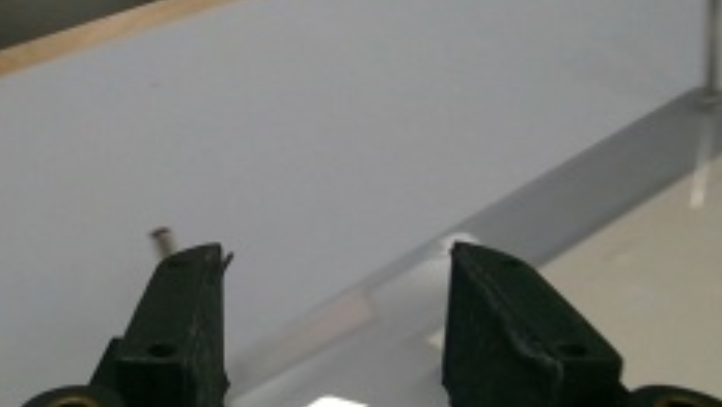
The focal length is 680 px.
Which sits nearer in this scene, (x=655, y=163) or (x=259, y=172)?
(x=259, y=172)

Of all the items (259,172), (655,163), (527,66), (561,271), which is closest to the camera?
(561,271)

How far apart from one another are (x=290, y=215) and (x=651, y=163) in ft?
0.59

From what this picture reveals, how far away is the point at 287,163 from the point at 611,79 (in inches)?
7.73

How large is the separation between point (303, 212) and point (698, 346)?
6.39 inches

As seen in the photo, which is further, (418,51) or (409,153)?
(418,51)

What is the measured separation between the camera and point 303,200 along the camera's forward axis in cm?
30.6

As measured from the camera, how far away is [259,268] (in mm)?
273

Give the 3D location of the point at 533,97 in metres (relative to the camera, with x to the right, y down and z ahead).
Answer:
(0.090, -0.056, 0.384)

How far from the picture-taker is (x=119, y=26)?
441 millimetres

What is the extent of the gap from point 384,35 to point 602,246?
0.19 meters

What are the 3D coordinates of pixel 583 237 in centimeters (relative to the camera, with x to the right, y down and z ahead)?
(9.4, 1.6, 30.6)

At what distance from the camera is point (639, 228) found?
0.31m

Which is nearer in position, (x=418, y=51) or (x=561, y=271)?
(x=561, y=271)

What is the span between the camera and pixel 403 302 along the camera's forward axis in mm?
267

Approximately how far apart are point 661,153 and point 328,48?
0.608 feet

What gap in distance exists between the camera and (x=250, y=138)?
0.34 m

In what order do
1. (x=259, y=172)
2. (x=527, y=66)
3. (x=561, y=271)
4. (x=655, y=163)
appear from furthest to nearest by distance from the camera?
(x=527, y=66)
(x=655, y=163)
(x=259, y=172)
(x=561, y=271)

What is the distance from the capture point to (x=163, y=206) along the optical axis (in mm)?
295

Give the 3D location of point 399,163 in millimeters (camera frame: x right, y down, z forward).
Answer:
(17, -19, 332)

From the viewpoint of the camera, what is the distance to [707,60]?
389mm

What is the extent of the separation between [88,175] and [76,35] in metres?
0.17

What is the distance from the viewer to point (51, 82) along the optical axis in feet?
1.17
